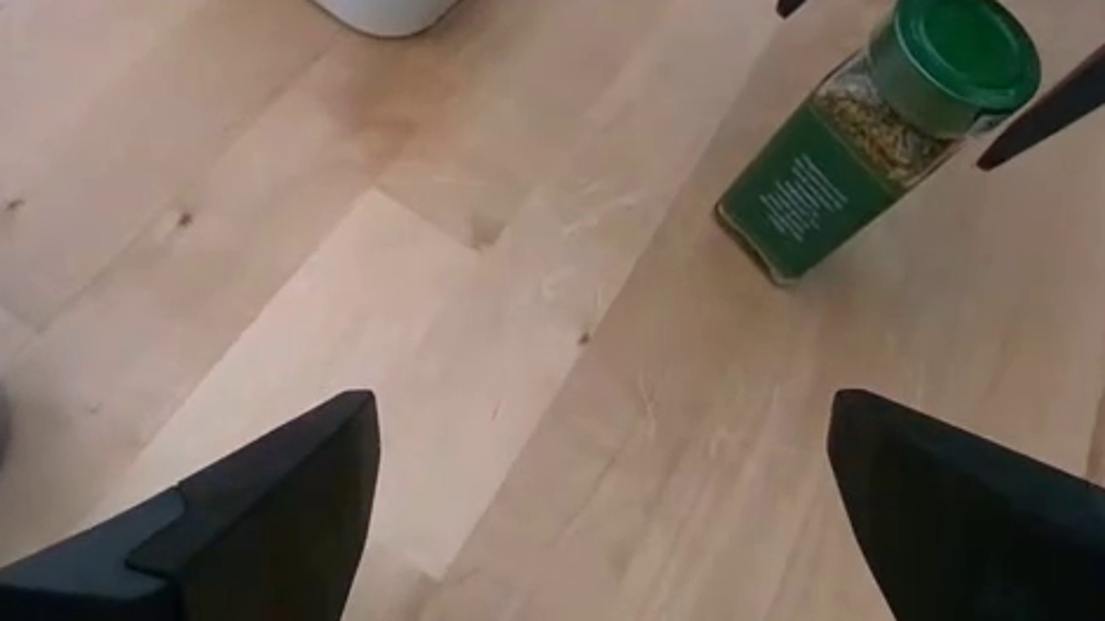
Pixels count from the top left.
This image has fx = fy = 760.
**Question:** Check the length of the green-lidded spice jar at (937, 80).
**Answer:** I make the green-lidded spice jar at (937, 80) about 107 mm.

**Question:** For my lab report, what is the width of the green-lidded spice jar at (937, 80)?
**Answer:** My estimate is 39 mm.

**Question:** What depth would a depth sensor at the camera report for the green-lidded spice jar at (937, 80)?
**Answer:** The depth is 196 mm.

